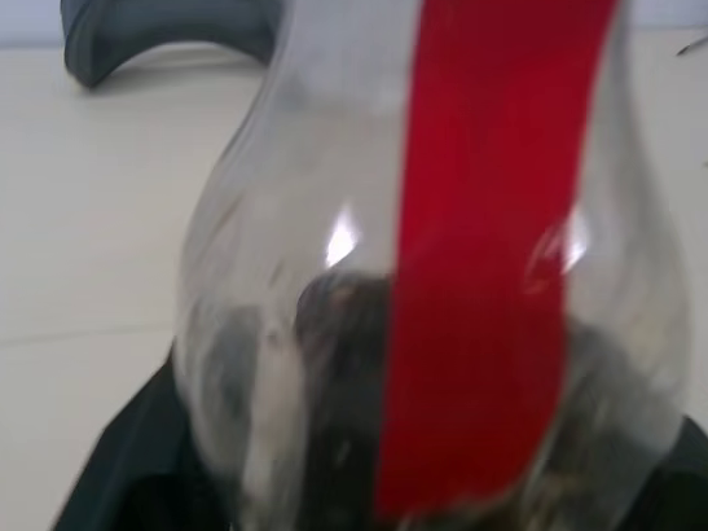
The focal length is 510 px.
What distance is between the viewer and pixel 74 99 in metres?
0.352

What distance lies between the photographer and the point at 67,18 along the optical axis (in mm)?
334

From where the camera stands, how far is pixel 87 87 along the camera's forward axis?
13.89 inches

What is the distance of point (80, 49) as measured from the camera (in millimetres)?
333

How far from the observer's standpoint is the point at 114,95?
35.7cm

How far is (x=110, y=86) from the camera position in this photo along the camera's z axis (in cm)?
37.1
